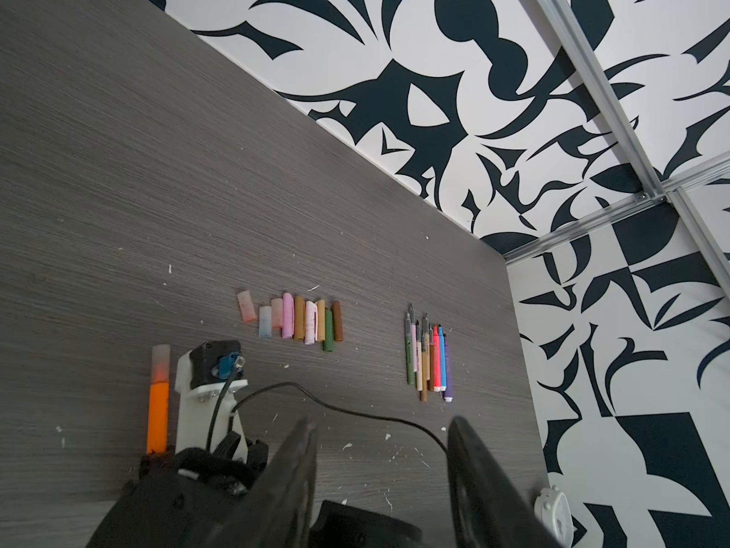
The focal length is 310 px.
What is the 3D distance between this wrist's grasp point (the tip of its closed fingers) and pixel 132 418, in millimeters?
321

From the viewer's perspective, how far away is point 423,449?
1.698ft

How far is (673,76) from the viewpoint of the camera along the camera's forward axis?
0.529 meters

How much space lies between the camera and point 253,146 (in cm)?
50.4

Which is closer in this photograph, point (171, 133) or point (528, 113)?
point (171, 133)

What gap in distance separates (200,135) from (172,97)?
0.062 metres

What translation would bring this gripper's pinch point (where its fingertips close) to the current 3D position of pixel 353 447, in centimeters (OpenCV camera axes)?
(-1.9, 17.9, 34.3)

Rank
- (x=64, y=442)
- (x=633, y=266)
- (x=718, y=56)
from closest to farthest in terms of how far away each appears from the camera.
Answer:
(x=64, y=442) < (x=718, y=56) < (x=633, y=266)

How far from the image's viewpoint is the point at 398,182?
2.595ft

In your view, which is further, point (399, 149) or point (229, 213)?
point (399, 149)

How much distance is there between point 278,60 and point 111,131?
1.024 ft

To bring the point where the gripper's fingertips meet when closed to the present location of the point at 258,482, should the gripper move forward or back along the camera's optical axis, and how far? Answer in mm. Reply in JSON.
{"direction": "back", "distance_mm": 25}

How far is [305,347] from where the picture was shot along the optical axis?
445 mm

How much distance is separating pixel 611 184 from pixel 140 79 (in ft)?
3.337

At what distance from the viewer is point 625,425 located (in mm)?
690

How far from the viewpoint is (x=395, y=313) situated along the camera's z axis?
1.919 feet

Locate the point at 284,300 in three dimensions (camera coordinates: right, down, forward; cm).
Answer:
(-11.1, 3.4, 43.7)

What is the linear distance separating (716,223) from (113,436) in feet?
3.658

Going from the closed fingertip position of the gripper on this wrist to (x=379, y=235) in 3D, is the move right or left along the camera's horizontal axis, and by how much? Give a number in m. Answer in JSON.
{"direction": "right", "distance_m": 0.029}

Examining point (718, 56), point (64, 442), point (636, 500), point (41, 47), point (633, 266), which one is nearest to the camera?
point (64, 442)

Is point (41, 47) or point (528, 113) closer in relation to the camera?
point (41, 47)

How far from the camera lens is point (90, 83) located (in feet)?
1.253

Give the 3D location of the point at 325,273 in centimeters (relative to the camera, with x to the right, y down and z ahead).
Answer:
(-6.4, -0.3, 51.1)

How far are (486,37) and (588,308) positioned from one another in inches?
27.39

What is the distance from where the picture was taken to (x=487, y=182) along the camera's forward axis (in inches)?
30.91

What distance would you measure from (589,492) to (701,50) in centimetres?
87.5

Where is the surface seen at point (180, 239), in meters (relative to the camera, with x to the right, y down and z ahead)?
(-0.226, -0.041, 0.387)
